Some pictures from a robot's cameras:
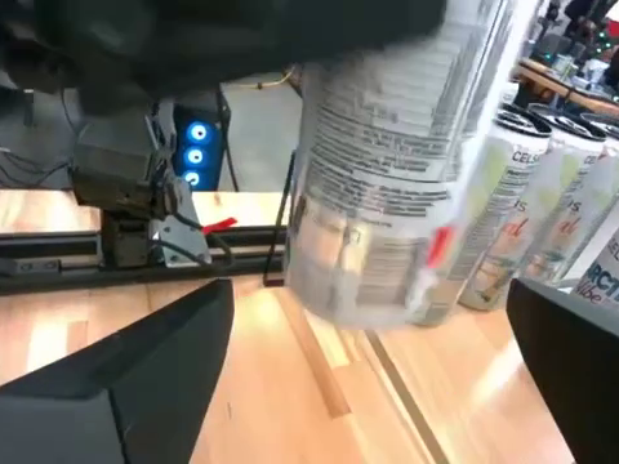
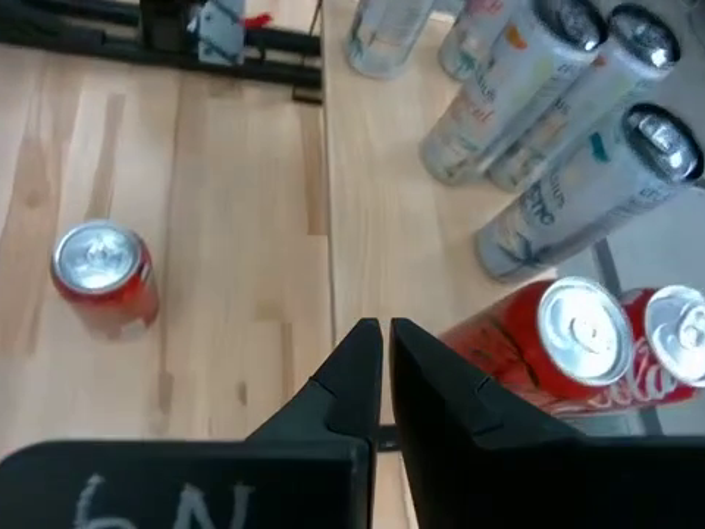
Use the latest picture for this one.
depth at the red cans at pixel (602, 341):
235 mm
